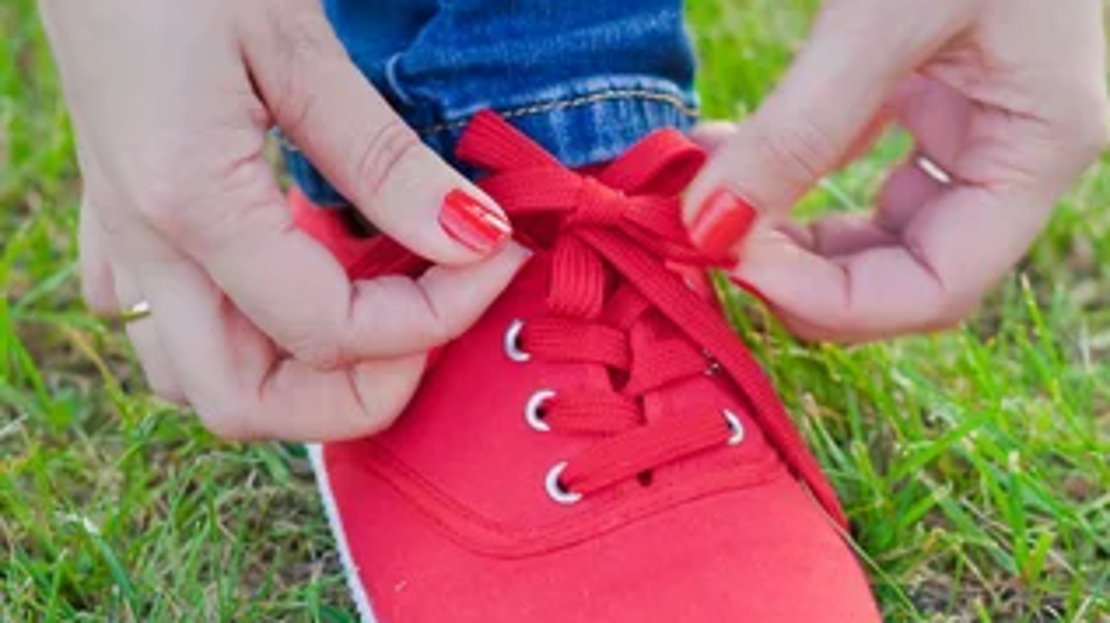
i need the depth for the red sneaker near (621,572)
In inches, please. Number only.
26.3
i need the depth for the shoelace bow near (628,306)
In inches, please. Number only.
27.6
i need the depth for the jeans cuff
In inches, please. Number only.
27.6
